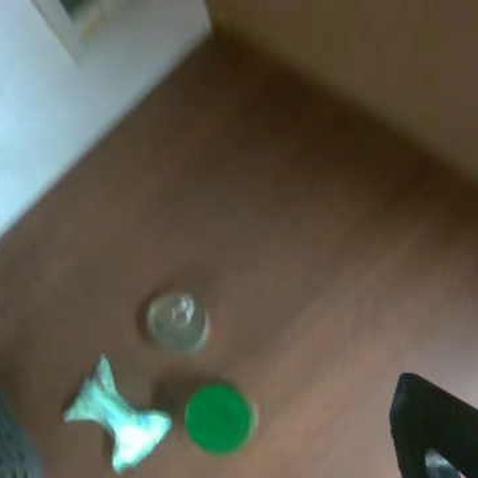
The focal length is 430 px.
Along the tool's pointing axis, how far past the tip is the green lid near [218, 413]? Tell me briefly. Around 252 millimeters to go.
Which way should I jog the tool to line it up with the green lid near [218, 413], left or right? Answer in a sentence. For the green lid near [218, 413], it's right.
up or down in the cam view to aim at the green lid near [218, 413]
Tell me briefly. Down, in the camera frame.
